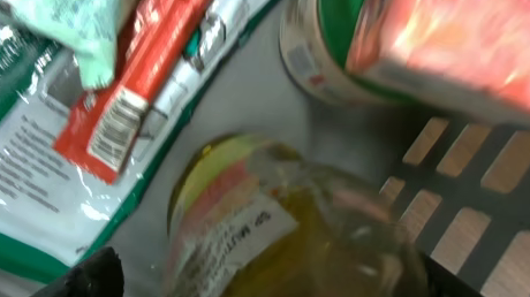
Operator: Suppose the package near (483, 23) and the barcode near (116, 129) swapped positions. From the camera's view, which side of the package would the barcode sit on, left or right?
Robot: right
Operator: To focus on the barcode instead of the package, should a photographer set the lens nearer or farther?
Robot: farther
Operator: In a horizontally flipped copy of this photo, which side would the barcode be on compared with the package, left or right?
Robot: right
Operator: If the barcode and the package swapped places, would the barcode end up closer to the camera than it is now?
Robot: yes
